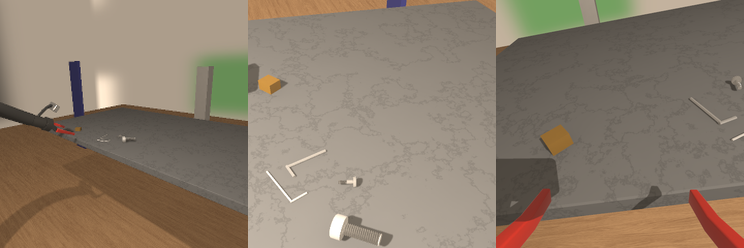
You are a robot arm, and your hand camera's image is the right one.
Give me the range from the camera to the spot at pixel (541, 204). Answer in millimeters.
123
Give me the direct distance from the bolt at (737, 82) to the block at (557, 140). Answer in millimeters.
287
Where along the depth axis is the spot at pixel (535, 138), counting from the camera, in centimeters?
27.7
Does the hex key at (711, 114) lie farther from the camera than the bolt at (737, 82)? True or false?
false
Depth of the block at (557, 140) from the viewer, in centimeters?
23.6
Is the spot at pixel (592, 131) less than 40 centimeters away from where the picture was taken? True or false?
true
